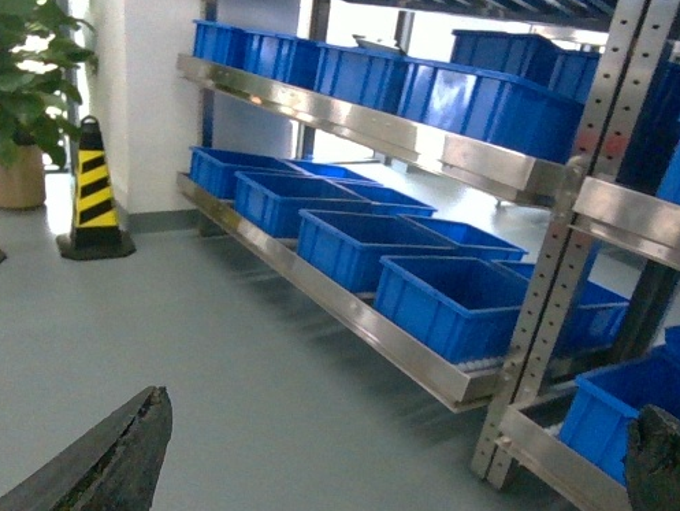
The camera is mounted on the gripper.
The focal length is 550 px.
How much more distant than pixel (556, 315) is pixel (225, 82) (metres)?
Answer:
0.91 meters
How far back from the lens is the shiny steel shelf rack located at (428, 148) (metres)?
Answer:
1.40 meters
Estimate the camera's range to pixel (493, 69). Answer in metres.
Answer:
1.89 meters
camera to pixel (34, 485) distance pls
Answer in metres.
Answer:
0.07 meters
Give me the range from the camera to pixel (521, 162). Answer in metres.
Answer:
1.19 meters
